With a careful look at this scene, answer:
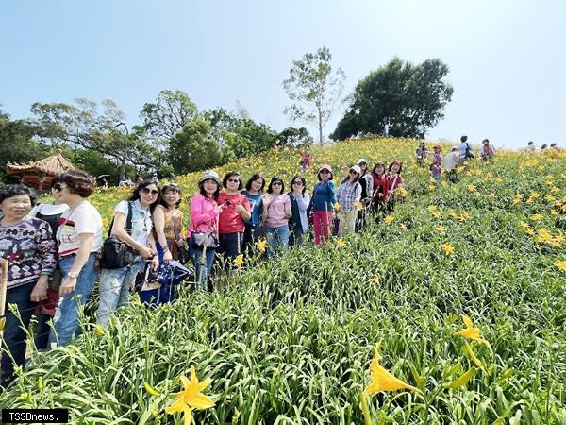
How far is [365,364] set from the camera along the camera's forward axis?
190cm

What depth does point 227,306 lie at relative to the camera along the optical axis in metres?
2.55

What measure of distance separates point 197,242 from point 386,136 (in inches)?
907

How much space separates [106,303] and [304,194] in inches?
126

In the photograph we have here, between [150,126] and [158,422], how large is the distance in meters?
37.3

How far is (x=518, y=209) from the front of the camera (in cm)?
624

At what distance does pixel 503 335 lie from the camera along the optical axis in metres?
2.23

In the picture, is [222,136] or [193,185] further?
[222,136]

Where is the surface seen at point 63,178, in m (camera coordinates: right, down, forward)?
(-1.71, -0.26, 2.54)

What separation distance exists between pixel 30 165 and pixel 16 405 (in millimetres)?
11488

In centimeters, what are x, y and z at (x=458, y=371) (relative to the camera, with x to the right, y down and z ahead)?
(99, 89, 183)

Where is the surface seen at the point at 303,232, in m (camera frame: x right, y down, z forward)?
(0.31, 0.31, 4.91)

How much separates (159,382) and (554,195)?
7.94m

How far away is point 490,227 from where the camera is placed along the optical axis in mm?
5266

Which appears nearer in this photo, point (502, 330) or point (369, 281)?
point (502, 330)

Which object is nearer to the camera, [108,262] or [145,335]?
[145,335]

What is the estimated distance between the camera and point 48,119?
29500 millimetres

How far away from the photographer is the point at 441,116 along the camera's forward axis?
3108 cm

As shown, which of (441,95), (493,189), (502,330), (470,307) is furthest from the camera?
(441,95)

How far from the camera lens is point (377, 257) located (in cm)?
398

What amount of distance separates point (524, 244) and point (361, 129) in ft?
92.3

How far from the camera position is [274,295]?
342 cm

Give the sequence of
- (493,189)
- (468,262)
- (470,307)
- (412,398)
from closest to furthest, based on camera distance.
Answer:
(412,398)
(470,307)
(468,262)
(493,189)
